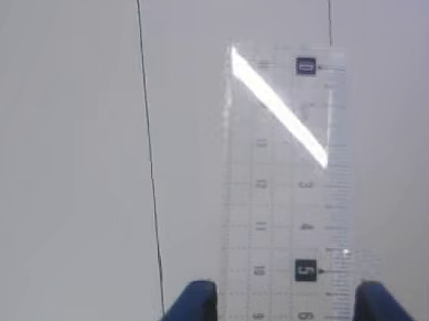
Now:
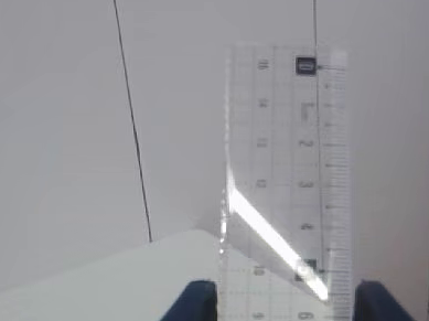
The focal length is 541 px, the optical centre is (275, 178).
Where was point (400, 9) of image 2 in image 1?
[416, 148]
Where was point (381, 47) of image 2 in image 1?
[399, 183]
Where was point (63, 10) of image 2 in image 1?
[100, 141]
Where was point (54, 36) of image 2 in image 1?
[89, 165]
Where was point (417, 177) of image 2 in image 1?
out of view
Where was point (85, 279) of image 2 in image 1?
out of view
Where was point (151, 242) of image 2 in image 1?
out of view
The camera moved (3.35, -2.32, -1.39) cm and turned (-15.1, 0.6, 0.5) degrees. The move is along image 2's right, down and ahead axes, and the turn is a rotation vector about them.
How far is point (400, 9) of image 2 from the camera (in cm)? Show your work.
Match in image 1: (416, 148)
Lens distortion: small
With the camera's turn undone = (416, 148) rotated by (15.1, -0.6, -0.5) degrees = (416, -2)
Disparity in x = 416 − 400 = 16 px
Pixels from centre = 416 − 275 = 141 px
Depth = (focal length × move right − pixels from centre × move ahead) ÷ disparity = (541 × 3.35 − 141 × (-1.39)) ÷ 16 = (1812.35 − (-195.99)) ÷ 16 = 2008.34 ÷ 16 = 125.5 cm
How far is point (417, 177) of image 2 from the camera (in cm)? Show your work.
Match in image 1: out of view, so can't triangulate
Depth ≈ 143.1 cm
